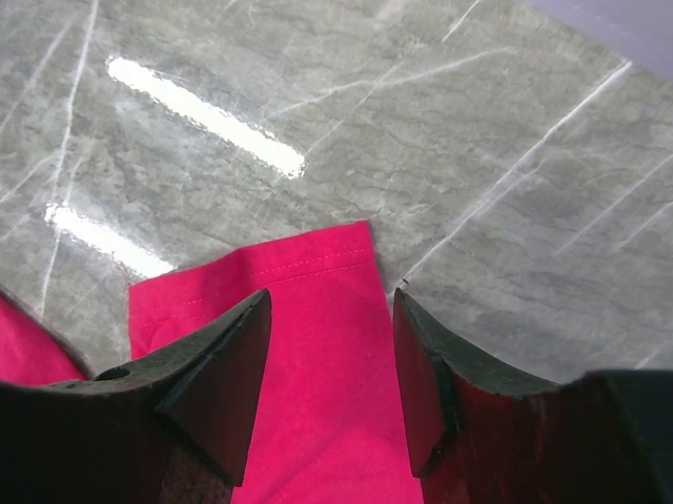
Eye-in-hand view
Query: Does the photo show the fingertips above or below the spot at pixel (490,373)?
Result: above
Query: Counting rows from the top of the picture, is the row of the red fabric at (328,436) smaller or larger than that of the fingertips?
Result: larger
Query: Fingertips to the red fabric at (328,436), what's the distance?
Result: 102 millimetres
